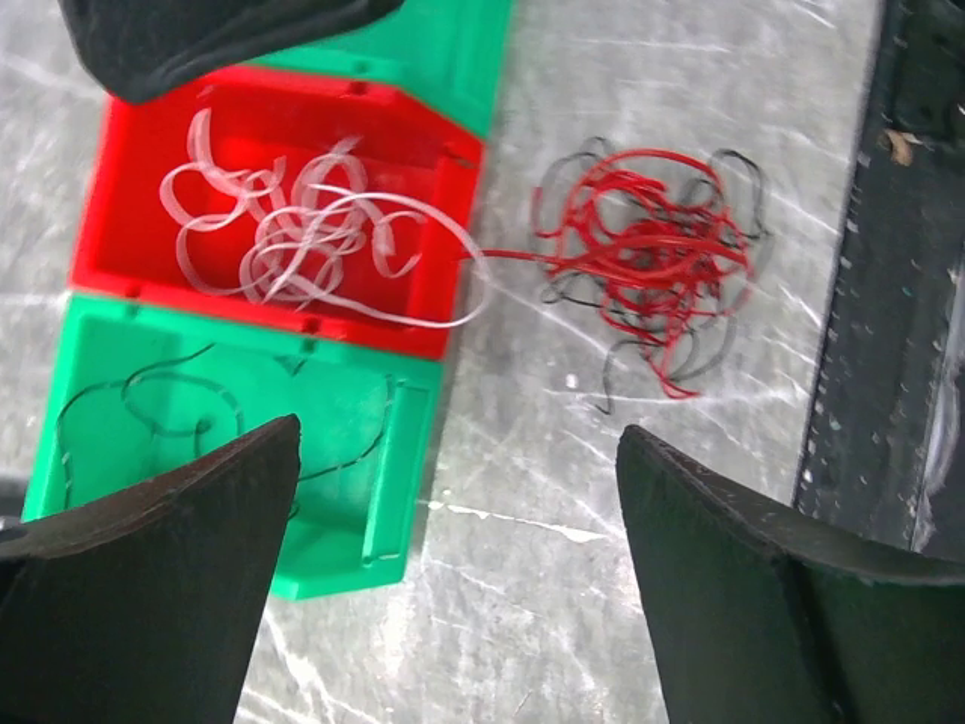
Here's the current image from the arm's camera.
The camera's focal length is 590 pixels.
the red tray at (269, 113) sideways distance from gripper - 107 millimeters left
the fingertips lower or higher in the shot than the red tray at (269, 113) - lower
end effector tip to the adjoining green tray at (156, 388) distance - 259 millimeters
